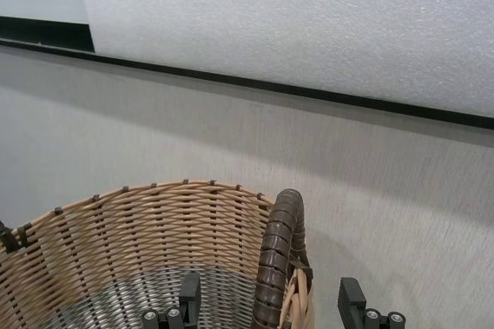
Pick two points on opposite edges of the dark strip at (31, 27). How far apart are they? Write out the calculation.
Physical size: about 4.9 cm
Edge pixels: (30, 43), (33, 19)
Size in the image = sqrt((33 - 30)^2 + (43 - 19)^2) = 24 px
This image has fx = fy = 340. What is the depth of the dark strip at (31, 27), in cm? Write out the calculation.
Distance from the camera = focal length * physical size / size in the image = 340 * 4.9 / 24 = 69.4 cm
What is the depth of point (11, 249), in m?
0.345
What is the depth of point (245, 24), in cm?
42.7
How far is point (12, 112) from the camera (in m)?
0.952
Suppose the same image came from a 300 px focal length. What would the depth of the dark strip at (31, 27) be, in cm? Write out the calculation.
Distance from the camera = focal length * physical size / size in the image = 300 * 4.9 / 24 = 61.2 cm
